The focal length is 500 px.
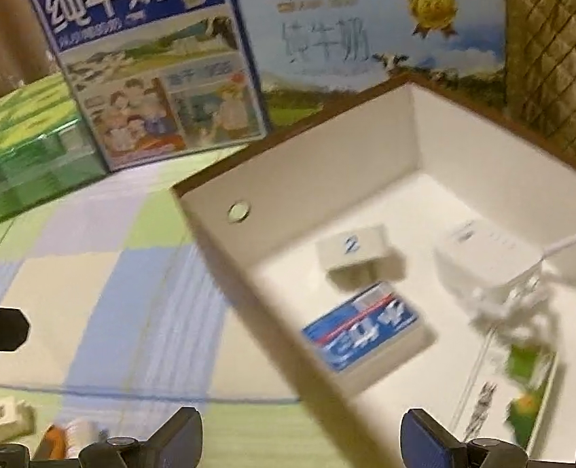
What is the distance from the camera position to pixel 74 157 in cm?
60.7

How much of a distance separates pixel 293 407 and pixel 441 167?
27.3 cm

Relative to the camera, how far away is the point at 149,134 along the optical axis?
2.011 ft

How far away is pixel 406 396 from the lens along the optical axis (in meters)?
0.34

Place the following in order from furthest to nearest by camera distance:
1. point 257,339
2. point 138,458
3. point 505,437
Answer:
1. point 257,339
2. point 505,437
3. point 138,458

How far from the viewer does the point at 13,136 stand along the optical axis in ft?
1.98

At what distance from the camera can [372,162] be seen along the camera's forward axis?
48.8 centimetres

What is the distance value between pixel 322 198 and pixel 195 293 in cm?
14.9

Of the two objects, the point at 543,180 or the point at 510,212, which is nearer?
the point at 543,180

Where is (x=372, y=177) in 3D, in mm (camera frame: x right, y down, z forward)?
(83, -57, 501)

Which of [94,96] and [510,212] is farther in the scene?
[94,96]

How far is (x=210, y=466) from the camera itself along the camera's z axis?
33.6cm

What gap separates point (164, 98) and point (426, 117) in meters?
0.30

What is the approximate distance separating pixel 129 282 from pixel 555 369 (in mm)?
394

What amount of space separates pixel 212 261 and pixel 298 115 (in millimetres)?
268

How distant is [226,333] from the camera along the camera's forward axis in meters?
0.42

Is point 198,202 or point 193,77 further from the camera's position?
point 193,77

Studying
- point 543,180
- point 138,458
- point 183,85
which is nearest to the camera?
point 138,458

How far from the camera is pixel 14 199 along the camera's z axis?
0.62 meters

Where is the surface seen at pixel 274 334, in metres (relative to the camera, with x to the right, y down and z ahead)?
(-0.008, 0.060, 0.303)

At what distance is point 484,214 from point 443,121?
95 mm

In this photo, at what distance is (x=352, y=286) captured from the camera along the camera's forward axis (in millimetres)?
426

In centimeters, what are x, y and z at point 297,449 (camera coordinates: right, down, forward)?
(0.6, 15.0, 33.4)
